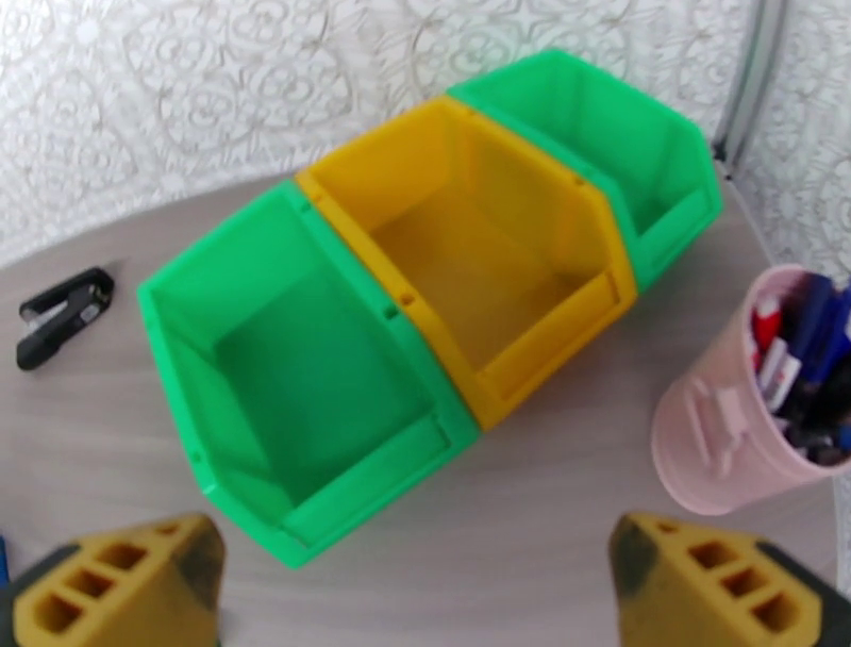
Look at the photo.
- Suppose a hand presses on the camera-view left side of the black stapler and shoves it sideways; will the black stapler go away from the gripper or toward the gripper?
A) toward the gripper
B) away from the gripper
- A) toward the gripper
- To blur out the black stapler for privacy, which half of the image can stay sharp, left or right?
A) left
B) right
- B) right
